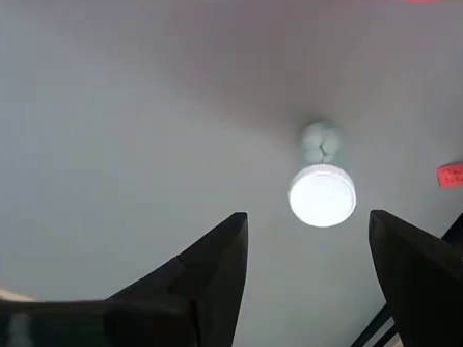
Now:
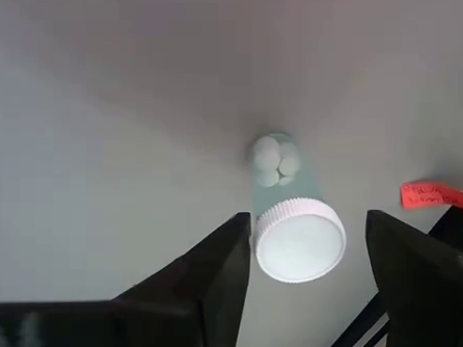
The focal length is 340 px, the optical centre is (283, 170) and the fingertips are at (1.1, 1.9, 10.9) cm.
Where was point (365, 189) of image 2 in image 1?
[402, 172]
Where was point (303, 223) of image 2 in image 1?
[323, 180]
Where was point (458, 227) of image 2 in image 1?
out of view
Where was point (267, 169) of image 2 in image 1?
[312, 148]
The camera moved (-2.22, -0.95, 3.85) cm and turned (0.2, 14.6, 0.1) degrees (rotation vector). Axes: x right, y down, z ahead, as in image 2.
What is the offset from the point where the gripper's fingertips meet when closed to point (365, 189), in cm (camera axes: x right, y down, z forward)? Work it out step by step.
Same point in image 1: (402, 172)
Lens distortion: small
With the camera's turn undone = (402, 172) rotated by (-0.2, -14.6, -0.1) degrees = (311, 173)
Parallax in x = 311 - 365 = -54 px
Pixels from centre = 311 - 283 = 28 px
Depth = (focal length × move right - pixels from centre × move ahead) / parallax = (340 × (-2.22) - 28 × 3.85) / (-54) = (-754.8 - 107.8) / (-54) = -862.6 / (-54) = 16.0 cm
Right of the camera = (x - centre x) × depth / focal length = (365 - 283) × 16.0 / 340 = 3.9 cm
Down from the camera = (y - centre y) × depth / focal length = (189 - 170) × 16.0 / 340 = 0.9 cm
From the fingertips = (right, down, depth) - fingertips = (3.9, 0.9, 16.0) - (1.1, 1.9, 10.9) = (2.8, -1.0, 5.1) cm
Between the fingers? no
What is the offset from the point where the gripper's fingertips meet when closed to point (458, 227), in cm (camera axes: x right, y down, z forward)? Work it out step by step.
Same point in image 1: out of view, so can't triangulate
Depth ≈ 16.6 cm
Right of the camera = (x - centre x) × depth / focal length = (458 - 283) × 16.6 / 340 = 8.5 cm
Down from the camera = (y - centre y) × depth / focal length = (227 - 170) × 16.6 / 340 = 2.8 cm
From the fingertips = (right, down, depth) - fingertips = (8.5, 2.8, 16.6) - (1.1, 1.9, 10.9) = (7.4, 0.9, 5.7) cm
Between the fingers? no
